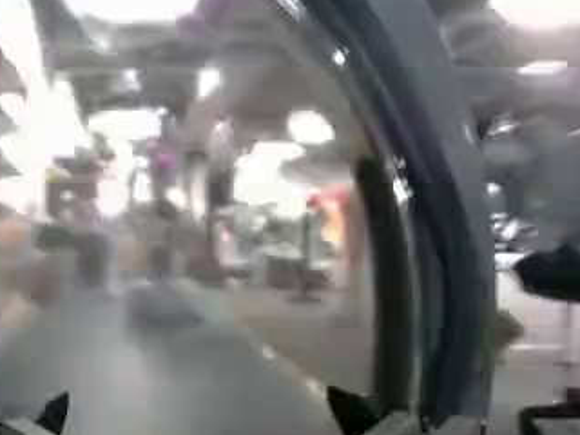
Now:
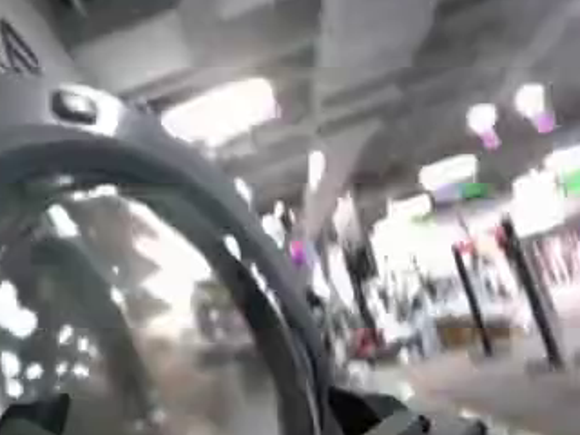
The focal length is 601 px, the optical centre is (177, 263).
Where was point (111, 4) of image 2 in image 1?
out of view
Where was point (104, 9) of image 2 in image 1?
out of view
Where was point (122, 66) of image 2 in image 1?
out of view
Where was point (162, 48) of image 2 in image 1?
out of view
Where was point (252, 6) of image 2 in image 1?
out of view
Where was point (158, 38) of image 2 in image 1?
out of view
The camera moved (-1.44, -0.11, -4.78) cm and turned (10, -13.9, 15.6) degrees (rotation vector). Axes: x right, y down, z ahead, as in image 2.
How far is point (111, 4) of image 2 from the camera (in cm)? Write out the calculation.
Same point in image 1: out of view, so can't triangulate
Estimated depth: about 499.0 cm
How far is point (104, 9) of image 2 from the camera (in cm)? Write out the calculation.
Same point in image 1: out of view, so can't triangulate
Estimated depth: about 500.8 cm
